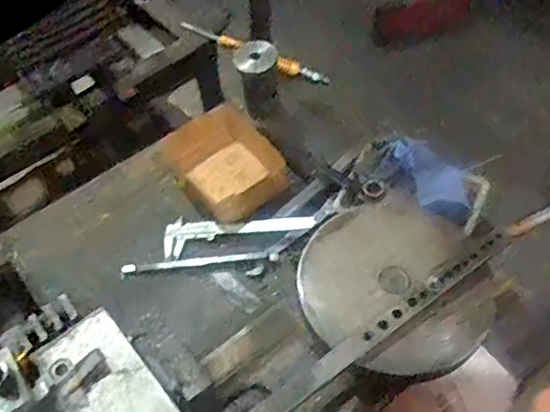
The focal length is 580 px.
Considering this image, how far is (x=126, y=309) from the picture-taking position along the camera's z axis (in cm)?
72.8

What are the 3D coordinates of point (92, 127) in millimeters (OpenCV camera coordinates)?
(-322, -138, 1023)

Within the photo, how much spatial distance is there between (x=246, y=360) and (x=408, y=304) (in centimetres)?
16.6

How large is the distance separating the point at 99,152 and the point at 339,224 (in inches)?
22.87

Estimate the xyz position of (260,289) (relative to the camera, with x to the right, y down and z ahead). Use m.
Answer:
(-0.019, 0.108, 0.748)

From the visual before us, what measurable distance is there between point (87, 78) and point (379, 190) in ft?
1.886

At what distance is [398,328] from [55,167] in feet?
2.316

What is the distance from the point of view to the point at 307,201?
0.791 metres

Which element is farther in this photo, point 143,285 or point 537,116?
point 537,116

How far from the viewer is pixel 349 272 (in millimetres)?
581

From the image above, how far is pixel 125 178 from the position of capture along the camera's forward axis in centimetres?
86.7

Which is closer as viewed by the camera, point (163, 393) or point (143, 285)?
point (163, 393)

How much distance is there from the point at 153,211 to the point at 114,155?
0.855 ft

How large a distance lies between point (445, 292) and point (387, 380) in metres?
0.098

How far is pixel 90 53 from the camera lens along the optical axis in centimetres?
100.2

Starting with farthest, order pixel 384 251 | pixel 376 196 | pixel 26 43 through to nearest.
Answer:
pixel 26 43 → pixel 376 196 → pixel 384 251

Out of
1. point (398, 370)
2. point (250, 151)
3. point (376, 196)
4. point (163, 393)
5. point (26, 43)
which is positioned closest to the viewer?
point (163, 393)

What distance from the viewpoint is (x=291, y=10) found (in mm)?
964

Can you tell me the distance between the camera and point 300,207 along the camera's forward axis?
2.587 ft

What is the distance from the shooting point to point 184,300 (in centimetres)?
72.7

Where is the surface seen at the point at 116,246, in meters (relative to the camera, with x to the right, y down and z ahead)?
(-0.220, 0.057, 0.806)

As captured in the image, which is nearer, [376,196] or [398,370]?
[398,370]

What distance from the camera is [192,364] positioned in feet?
1.774
